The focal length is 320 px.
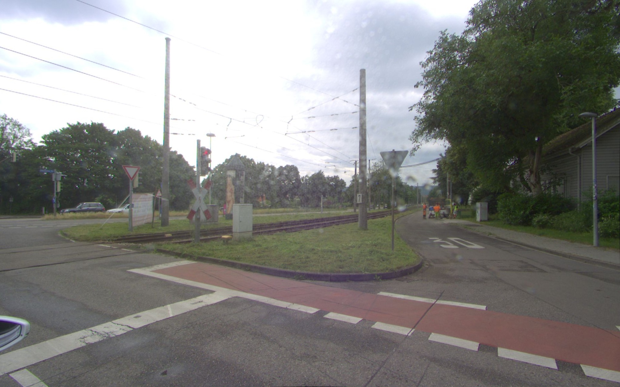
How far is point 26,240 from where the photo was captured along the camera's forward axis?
12.3 metres

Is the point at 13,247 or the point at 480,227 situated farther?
the point at 480,227

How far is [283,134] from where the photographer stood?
18.0m

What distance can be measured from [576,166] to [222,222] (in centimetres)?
2274

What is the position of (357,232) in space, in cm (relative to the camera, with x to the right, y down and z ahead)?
(245, 163, 1637)

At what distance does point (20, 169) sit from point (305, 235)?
180 feet

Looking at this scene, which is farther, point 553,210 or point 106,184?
point 106,184

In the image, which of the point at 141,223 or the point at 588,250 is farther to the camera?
the point at 141,223

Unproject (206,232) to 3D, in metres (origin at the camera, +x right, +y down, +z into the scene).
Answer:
(-5.50, 1.69, 16.80)

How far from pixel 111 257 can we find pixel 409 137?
24.0 meters

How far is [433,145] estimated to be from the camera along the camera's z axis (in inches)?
968

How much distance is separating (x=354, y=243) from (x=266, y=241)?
3141 mm

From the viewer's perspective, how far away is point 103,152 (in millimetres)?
48956

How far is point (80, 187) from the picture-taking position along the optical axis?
46.3 meters

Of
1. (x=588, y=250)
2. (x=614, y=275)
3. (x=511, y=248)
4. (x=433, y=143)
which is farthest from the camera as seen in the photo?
(x=433, y=143)

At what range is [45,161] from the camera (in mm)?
44792

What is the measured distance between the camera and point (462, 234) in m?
17.5

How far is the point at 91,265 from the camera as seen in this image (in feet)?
25.2

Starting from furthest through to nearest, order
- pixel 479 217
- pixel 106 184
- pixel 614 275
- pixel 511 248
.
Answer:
pixel 106 184
pixel 479 217
pixel 511 248
pixel 614 275

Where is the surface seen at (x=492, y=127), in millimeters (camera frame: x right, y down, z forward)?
(10839, -4119, 18822)

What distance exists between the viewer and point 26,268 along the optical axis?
7239mm

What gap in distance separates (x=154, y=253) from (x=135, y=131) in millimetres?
53790

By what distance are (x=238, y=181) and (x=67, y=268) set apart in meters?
18.8
